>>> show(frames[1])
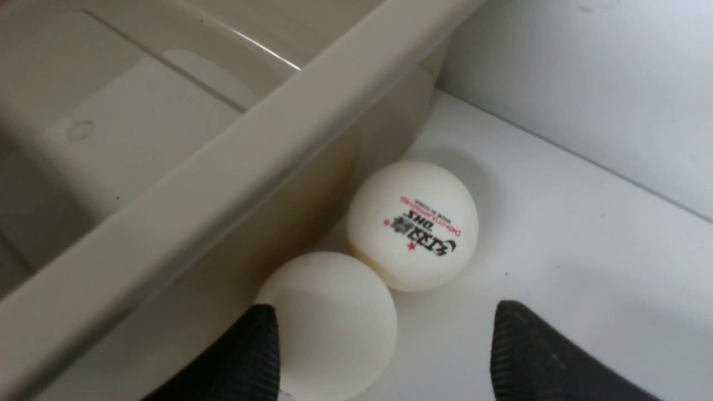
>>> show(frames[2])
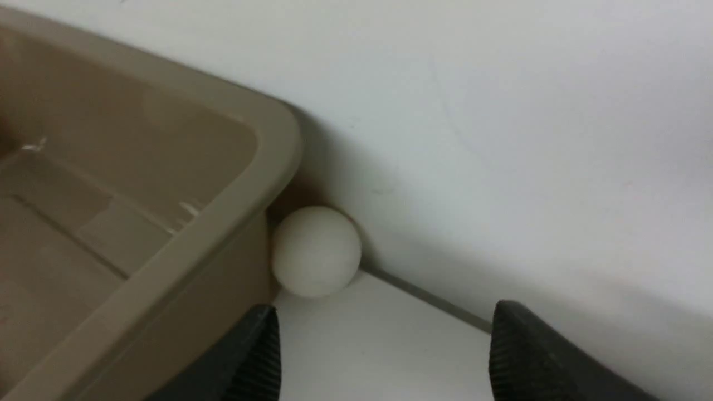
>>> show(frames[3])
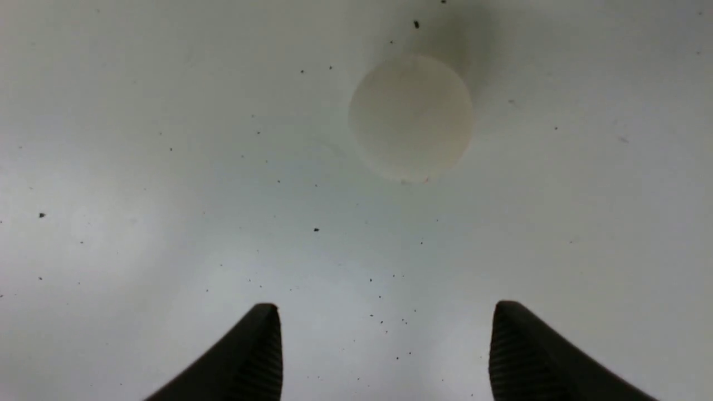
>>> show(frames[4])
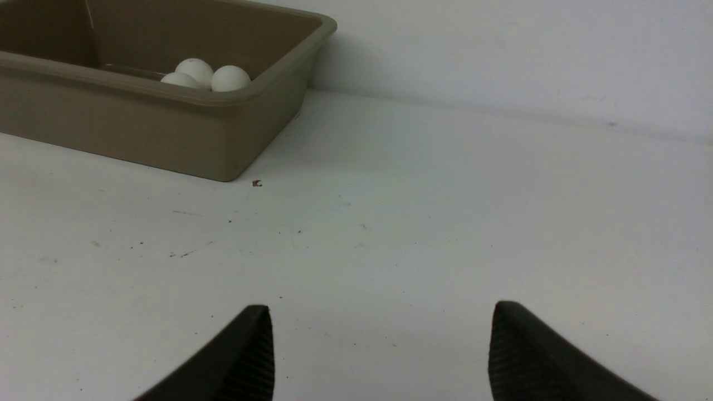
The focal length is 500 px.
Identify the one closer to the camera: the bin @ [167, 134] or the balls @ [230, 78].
The closer one is the bin.

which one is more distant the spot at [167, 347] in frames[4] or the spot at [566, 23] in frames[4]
The spot at [566, 23] in frames[4] sits farther back.

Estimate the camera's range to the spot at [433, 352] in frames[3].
Close to 224 millimetres.

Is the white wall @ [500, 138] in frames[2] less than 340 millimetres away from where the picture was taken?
yes

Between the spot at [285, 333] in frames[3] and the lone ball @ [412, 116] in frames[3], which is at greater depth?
My answer is the spot at [285, 333] in frames[3].

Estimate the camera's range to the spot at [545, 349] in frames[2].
About 91 millimetres.

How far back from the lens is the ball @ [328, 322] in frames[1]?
It's roughly 120 millimetres from the lens.

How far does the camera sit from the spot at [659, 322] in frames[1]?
Roughly 149 millimetres.

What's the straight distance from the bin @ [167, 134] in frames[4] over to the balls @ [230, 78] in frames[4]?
Estimated: 143 millimetres.

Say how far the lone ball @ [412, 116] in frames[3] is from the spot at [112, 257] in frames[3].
I'd say 144 millimetres.

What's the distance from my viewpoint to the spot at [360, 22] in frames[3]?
The spot at [360, 22] in frames[3] sits about 174 millimetres away.

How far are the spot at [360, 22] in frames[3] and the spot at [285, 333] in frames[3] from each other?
137 millimetres

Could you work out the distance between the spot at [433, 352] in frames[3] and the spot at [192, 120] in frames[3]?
Just about 140 millimetres.

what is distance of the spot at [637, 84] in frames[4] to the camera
Roughly 542 millimetres from the viewpoint.

